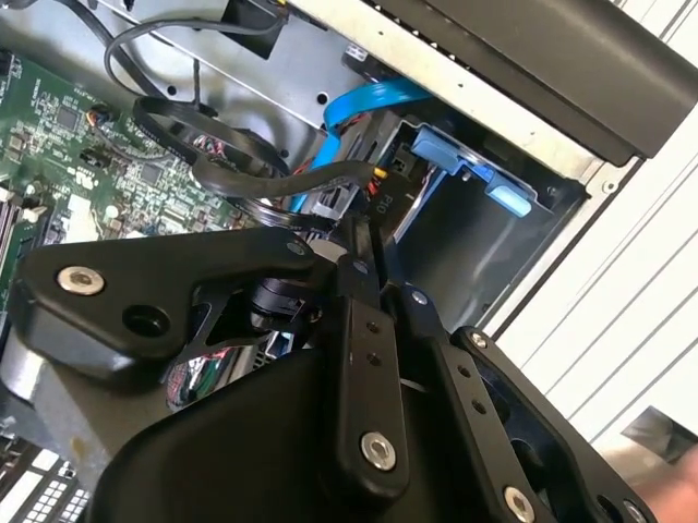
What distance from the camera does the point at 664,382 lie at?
1.271 feet

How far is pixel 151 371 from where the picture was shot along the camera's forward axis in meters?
0.068

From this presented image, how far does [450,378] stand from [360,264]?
5.1cm

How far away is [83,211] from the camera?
0.300 meters

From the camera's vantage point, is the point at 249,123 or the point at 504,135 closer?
the point at 504,135

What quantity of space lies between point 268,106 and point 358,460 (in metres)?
0.263

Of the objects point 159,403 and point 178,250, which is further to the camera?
point 178,250

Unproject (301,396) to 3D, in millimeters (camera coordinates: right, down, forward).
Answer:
(-8, 25, 80)

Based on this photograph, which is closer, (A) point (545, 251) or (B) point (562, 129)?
(B) point (562, 129)

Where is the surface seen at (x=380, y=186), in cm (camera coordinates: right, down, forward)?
(1.1, -2.6, 15.3)

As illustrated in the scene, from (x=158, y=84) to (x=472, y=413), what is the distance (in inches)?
11.21

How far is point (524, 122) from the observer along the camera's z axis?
133mm

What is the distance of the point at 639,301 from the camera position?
349 millimetres

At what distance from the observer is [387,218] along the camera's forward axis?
0.522 feet

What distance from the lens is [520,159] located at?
15.1cm

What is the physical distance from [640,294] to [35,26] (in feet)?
1.548

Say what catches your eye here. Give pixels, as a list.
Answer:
- flat blue cable (371,104)
- black wire plug (388,202)

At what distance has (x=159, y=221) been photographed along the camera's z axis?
0.993 feet
